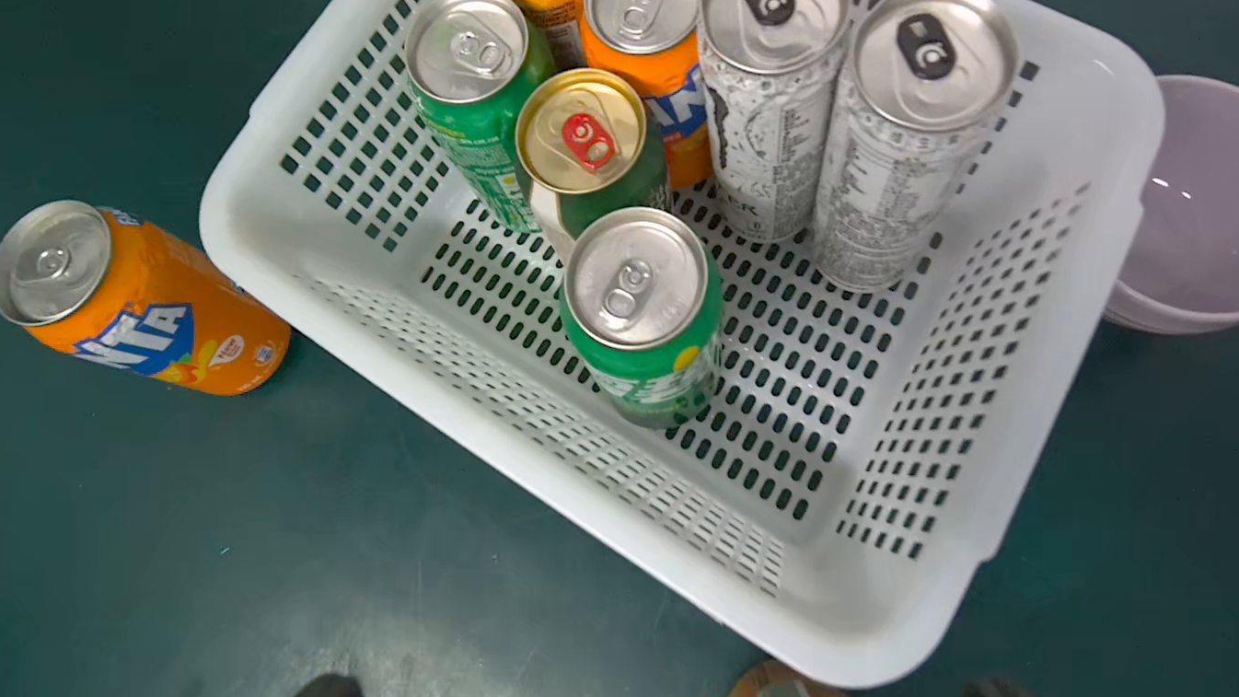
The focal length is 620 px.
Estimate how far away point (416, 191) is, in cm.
36.5
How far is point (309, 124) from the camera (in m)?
0.298
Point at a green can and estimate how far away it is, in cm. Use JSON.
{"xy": [640, 270], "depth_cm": 23.7}
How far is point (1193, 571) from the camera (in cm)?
30.2
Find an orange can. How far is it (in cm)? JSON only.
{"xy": [111, 293], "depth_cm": 26.8}
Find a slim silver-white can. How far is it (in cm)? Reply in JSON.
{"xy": [928, 74], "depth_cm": 21.1}
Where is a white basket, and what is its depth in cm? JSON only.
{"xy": [817, 511], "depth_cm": 32.0}
